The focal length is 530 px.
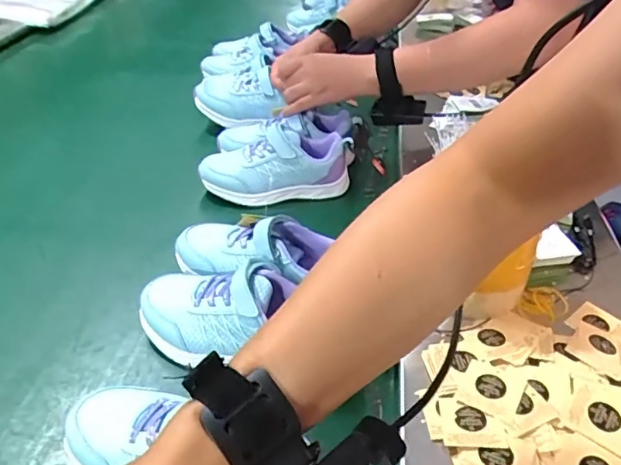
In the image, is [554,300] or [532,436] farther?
[554,300]

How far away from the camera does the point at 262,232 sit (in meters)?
0.485

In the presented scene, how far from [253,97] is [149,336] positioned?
45.1cm

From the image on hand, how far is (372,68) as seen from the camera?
0.664 meters

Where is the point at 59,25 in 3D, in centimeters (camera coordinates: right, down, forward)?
(-66.6, -54.8, 139.2)

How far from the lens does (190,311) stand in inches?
17.73

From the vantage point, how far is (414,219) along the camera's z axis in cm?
26.9

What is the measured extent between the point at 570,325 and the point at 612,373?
0.189ft

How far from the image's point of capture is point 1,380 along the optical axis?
45.0 centimetres

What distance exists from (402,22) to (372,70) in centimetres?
23.0

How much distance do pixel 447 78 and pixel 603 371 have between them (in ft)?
1.234

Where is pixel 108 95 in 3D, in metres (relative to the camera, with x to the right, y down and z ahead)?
(-0.414, -0.282, 1.079)

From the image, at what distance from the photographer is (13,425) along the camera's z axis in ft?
1.358

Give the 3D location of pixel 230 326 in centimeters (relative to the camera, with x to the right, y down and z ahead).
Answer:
(-6.6, 7.8, 43.4)

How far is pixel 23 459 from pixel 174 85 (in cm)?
76.0

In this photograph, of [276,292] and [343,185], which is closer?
[276,292]

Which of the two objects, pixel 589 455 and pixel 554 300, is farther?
pixel 554 300

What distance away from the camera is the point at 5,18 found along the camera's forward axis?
142.7 cm

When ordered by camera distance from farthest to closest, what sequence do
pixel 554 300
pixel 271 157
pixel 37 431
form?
pixel 271 157 > pixel 554 300 > pixel 37 431

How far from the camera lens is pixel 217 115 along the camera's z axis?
79.4cm

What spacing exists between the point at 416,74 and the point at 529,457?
17.48 inches

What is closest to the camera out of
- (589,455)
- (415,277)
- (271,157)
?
(415,277)

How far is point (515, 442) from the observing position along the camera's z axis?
14.66 inches
